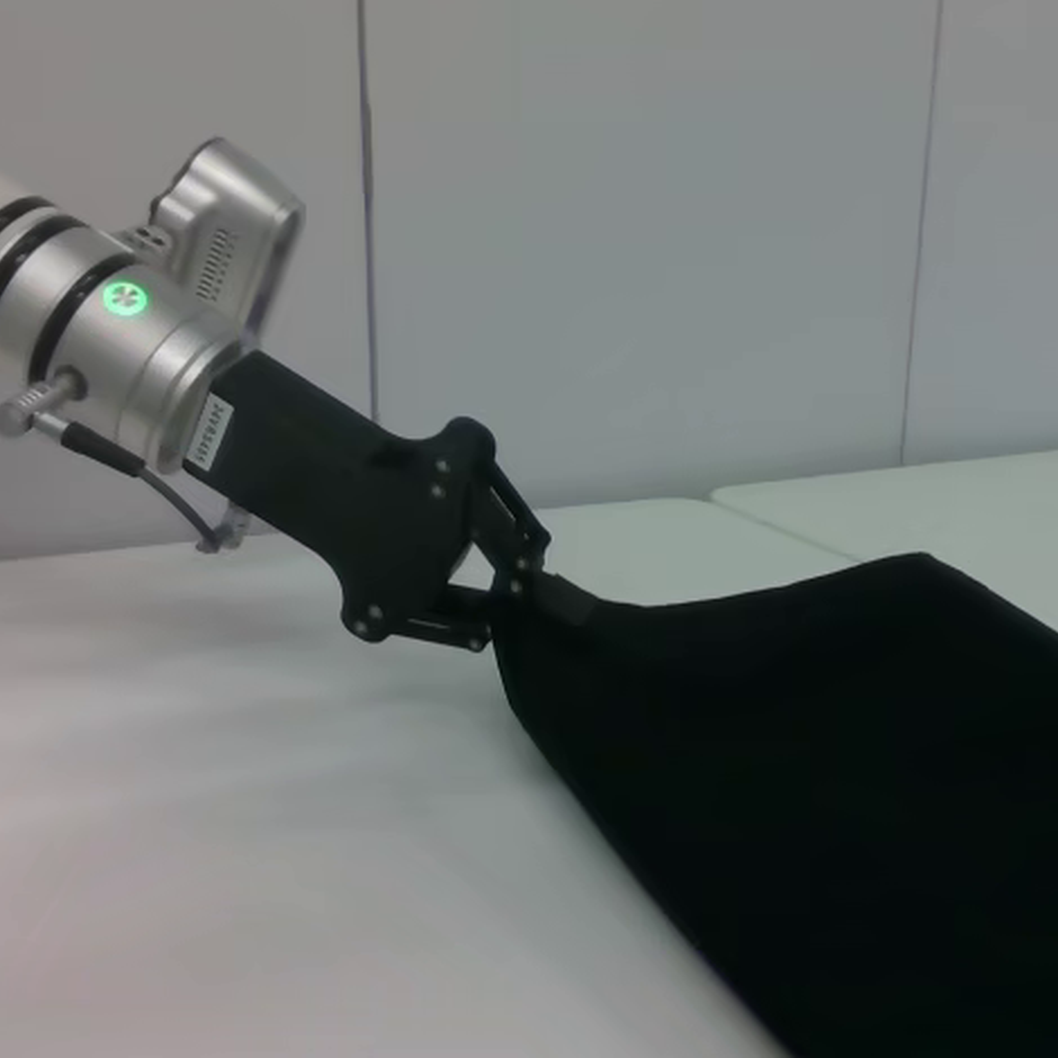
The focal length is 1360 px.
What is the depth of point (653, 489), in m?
0.901
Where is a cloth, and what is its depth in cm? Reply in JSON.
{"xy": [928, 827], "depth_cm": 43.3}
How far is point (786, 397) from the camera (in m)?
0.934
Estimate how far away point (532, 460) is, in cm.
84.9
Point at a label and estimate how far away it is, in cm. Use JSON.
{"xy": [219, 410], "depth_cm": 48.5}
